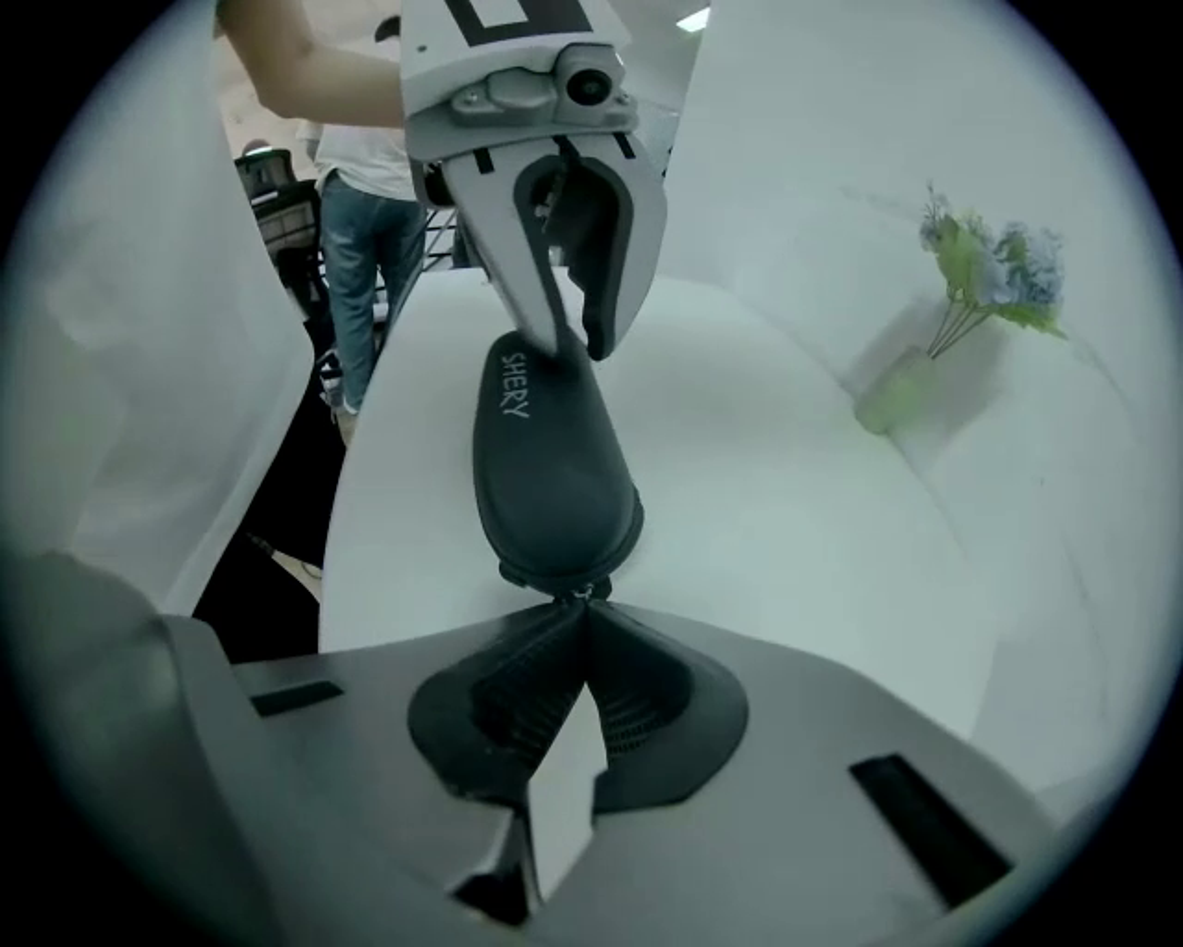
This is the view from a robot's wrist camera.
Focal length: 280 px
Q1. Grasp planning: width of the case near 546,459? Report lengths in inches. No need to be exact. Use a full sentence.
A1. A grasp on the case near 546,459 requires a jaw opening of about 3 inches.

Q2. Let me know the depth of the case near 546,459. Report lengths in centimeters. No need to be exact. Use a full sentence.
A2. Seen from the camera, the case near 546,459 lies at a depth of 12 centimeters.

